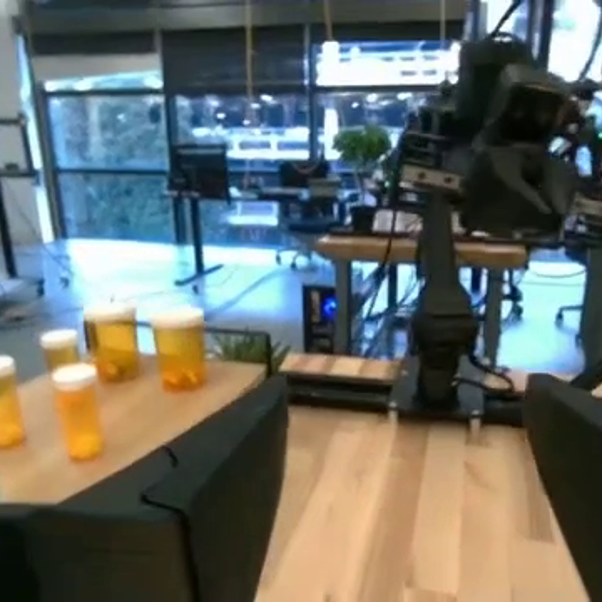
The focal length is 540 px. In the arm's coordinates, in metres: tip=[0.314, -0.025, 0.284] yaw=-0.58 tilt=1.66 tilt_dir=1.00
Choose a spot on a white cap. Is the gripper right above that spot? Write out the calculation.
White cap: pixel (74, 377)
Where the gripper would land: below the picture
Error right in the picture ≈ -0.196 m
Error up in the picture ≈ 0.229 m
Picture right, in the arm's axes = (cos(yaw), sin(yaw)) = (cos(-0.58), sin(-0.58)) = (0.836, -0.548)
Picture up, in the arm's axes = (-sin(yaw), cos(yaw)) = (0.548, 0.836)
Move = error right × picture right + error up × picture up = -0.196 × (0.836, -0.548) + 0.229 × (0.548, 0.836) = (-0.038, 0.299) m
Target = tip + move = (0.314, -0.025) + (-0.038, 0.299) = (0.276, 0.274) m
Distance to move = √((-0.038)² + 0.299²) = 0.301 m
Lined up (within 0.02 m)? 0.301 ≥ 0.02, so no
